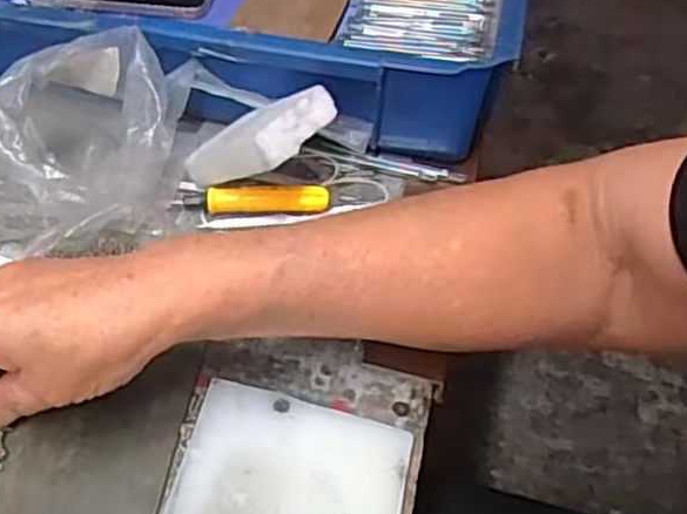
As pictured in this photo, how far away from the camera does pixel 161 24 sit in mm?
461

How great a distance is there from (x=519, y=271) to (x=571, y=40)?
1.437 meters

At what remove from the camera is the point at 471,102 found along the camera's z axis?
47.4 cm

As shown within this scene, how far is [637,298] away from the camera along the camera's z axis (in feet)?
1.122

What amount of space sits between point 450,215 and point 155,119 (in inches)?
7.39

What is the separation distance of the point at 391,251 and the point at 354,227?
1.9cm

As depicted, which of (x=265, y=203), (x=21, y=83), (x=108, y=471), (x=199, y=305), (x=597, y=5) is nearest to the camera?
(x=199, y=305)

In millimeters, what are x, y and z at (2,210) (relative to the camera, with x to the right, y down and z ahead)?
(-181, -24, 411)

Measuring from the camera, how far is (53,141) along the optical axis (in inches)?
19.15

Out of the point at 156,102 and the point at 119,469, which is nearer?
the point at 119,469

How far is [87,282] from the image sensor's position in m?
0.321

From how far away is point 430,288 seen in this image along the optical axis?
339 millimetres

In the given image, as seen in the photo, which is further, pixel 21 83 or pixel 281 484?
pixel 21 83

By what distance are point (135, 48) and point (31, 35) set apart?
0.081 metres

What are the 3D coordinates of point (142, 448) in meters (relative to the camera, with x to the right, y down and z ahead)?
(-0.089, 0.085, 0.360)

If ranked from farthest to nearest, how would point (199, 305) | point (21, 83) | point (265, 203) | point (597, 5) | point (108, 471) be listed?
point (597, 5)
point (265, 203)
point (21, 83)
point (108, 471)
point (199, 305)

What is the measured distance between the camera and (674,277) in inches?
12.47

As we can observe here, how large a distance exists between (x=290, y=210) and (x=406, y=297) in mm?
141

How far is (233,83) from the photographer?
0.483 meters

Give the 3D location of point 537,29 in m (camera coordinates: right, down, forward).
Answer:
(0.381, -0.458, 1.668)

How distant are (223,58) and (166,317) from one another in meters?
0.200

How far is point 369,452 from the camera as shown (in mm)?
364

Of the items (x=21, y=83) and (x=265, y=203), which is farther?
(x=265, y=203)
